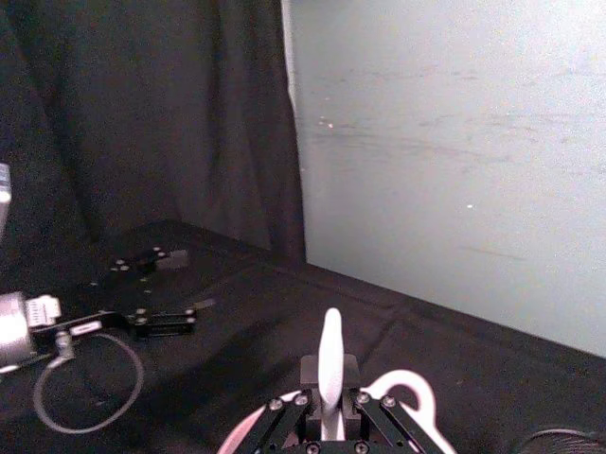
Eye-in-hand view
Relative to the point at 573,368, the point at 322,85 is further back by 455 mm.
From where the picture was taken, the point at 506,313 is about 770 mm away.
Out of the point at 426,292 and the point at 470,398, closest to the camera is the point at 470,398.
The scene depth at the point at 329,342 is 146 mm.
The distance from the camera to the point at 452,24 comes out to 646 mm.
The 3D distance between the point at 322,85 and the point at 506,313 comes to 633 mm.
